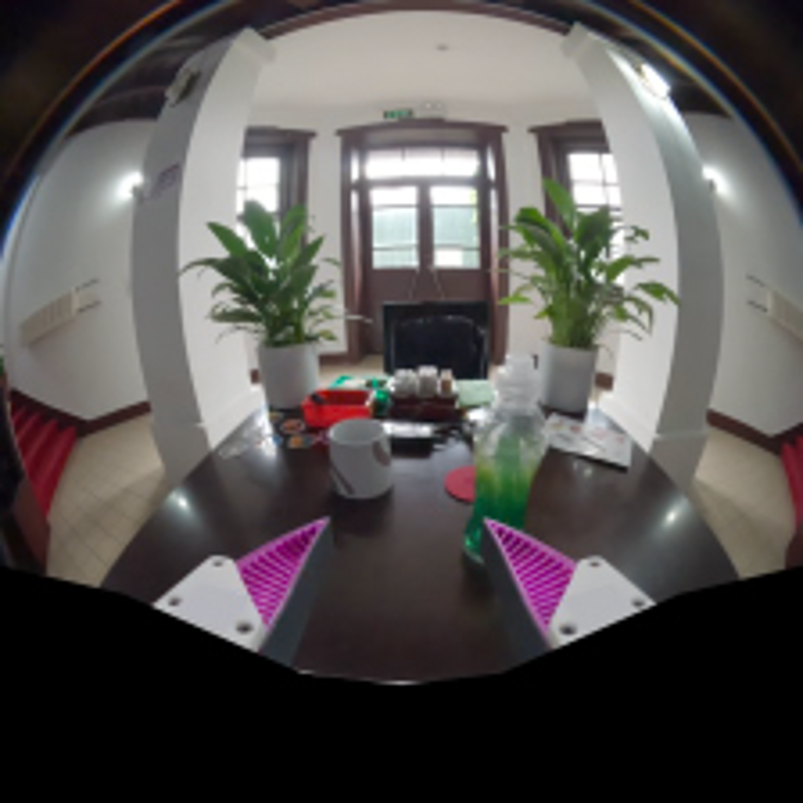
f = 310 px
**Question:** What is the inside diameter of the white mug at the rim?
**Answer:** 8cm

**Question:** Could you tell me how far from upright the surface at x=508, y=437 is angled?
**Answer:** 22 degrees

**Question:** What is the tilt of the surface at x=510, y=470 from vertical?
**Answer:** 3 degrees

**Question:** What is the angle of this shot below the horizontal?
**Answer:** 23 degrees

